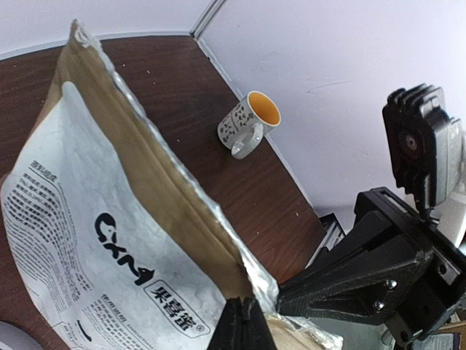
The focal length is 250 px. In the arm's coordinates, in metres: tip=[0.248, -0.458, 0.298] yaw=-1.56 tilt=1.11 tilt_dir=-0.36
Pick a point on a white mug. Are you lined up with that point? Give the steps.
White mug: pixel (242, 130)
Where the gripper would land, going straight down: (210, 310)
Error right in the image ≈ 0.146 m
Error up in the image ≈ 0.338 m
Image right, in the arm's axes = (cos(yaw), sin(yaw)) = (cos(-1.56), sin(-1.56)) = (0.011, -1.000)
Image up, in the arm's axes = (-sin(yaw), cos(yaw)) = (1.000, 0.011)
Move = error right × image right + error up × image up = 0.146 × (0.011, -1.000) + 0.338 × (1.000, 0.011) = (0.340, -0.142) m
Target = tip + move = (0.248, -0.458) + (0.340, -0.142) = (0.588, -0.600) m
Length of the move = √(0.340² + (-0.142)²) = 0.368 m
Lined up (within 0.02 m)? 0.368 ≥ 0.02, so no
